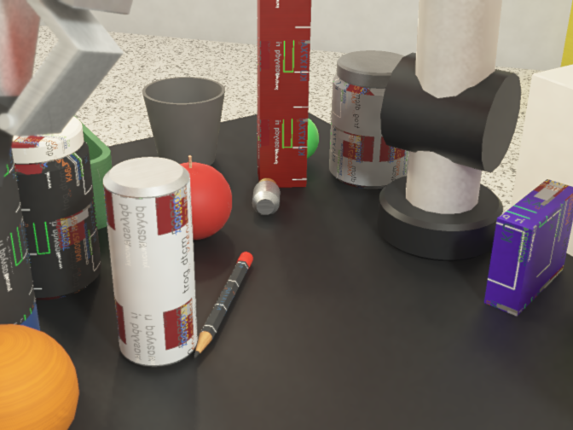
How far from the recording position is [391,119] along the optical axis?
2.139 ft

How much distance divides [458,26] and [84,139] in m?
0.353

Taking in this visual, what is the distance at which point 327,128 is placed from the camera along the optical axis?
929 mm

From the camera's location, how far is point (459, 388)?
53.2 cm

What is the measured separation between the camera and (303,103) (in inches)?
29.60

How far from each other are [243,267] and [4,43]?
0.419 meters

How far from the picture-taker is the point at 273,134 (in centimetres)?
76.3

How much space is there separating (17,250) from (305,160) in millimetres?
339

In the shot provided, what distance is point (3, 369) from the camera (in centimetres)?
43.3

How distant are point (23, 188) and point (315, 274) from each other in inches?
9.18

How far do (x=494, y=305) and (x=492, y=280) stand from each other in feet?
0.070

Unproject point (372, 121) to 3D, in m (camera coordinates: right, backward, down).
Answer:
(0.080, -0.753, -0.087)

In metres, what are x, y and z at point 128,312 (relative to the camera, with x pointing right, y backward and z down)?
(-0.102, -0.527, 0.063)

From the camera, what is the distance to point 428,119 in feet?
2.078

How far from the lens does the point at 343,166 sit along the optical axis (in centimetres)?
78.7

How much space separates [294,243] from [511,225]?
0.194m

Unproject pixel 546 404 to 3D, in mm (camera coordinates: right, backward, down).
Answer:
(167, -519, 122)

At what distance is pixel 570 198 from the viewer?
616 mm
